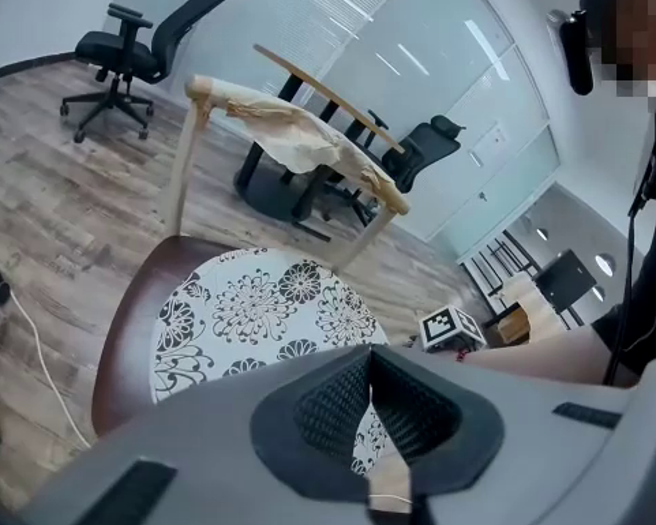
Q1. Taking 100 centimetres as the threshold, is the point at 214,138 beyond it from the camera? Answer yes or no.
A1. yes

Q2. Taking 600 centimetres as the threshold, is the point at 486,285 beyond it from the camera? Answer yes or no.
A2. no

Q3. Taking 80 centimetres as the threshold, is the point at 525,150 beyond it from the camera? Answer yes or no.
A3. yes

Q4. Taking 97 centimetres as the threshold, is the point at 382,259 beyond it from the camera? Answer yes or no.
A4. yes

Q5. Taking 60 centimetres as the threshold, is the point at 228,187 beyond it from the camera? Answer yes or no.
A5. yes

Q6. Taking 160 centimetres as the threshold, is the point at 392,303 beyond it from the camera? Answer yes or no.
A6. no

